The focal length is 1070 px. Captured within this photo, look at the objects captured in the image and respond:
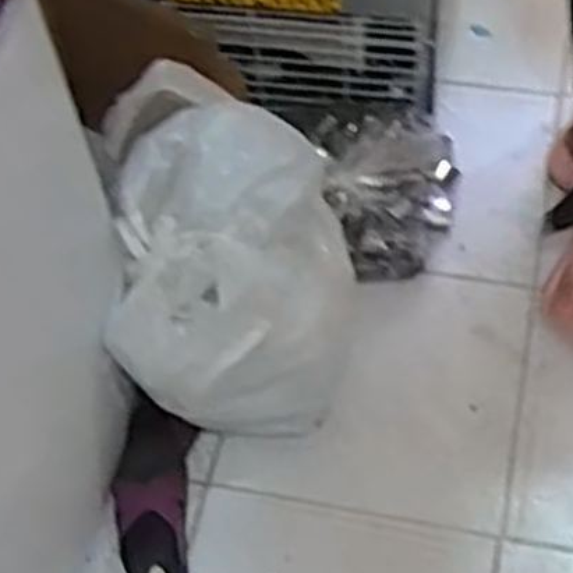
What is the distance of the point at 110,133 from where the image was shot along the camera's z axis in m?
1.378

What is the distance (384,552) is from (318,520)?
97 millimetres

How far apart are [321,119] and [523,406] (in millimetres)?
530

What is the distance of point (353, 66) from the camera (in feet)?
5.121

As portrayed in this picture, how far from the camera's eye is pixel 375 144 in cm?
151.7

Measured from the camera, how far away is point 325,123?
1626 millimetres

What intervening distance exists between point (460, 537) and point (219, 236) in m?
0.508

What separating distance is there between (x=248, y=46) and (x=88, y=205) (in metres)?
0.447

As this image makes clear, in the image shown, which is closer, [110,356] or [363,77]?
[110,356]

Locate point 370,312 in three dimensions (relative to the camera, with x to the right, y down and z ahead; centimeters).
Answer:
(12.2, 3.9, 153.9)

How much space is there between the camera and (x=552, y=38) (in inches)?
69.21

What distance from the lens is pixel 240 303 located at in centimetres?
127.9

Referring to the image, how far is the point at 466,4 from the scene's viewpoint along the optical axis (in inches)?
73.12

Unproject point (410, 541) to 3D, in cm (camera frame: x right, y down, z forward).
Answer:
(16.3, 33.4, 138.4)

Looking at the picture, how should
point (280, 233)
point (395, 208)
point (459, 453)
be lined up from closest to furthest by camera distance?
point (280, 233)
point (459, 453)
point (395, 208)

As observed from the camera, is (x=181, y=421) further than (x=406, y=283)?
No

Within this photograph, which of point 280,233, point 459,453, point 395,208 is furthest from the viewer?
point 395,208

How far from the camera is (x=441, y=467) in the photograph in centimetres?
142.8

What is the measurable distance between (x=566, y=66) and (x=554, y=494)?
0.729 meters

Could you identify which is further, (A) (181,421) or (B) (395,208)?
(B) (395,208)

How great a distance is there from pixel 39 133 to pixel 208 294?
0.921ft

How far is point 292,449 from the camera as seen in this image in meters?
1.439

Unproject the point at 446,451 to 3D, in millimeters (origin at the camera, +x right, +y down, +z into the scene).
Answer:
(218, 223, 1436)
